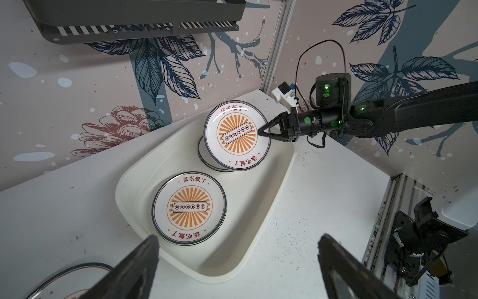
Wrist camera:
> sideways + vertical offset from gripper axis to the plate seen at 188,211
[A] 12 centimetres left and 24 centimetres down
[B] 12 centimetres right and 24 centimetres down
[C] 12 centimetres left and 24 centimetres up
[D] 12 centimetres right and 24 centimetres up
[A] 12 centimetres left and 24 centimetres down
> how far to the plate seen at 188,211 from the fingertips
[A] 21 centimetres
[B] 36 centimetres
[B] 36 centimetres
